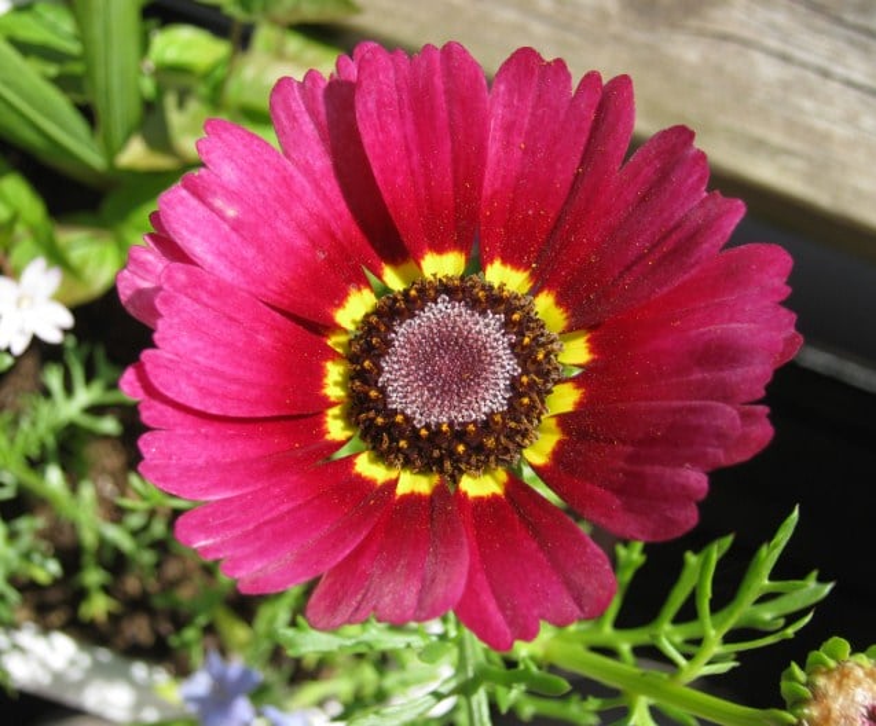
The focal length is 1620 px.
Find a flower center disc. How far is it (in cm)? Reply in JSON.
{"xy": [450, 376], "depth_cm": 15.9}
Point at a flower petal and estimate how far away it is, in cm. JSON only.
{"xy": [532, 153], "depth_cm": 14.6}
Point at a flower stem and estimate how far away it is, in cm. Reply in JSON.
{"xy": [658, 688], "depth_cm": 14.5}
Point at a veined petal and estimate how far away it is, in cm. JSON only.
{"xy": [425, 142], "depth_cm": 14.7}
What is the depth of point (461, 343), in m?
0.159
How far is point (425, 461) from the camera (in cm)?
15.4
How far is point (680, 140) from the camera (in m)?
0.138
